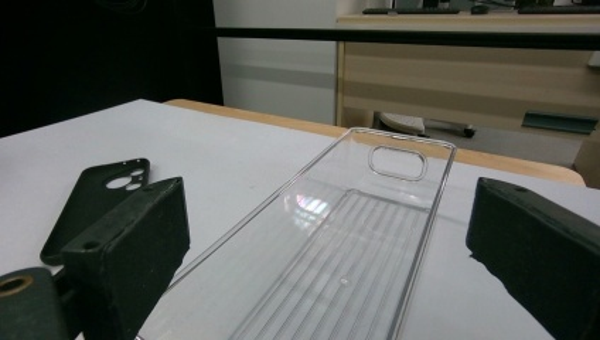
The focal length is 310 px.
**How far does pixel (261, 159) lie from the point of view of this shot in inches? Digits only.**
16

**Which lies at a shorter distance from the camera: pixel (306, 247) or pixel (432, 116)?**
pixel (306, 247)

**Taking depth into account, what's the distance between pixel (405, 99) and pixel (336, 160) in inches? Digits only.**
50

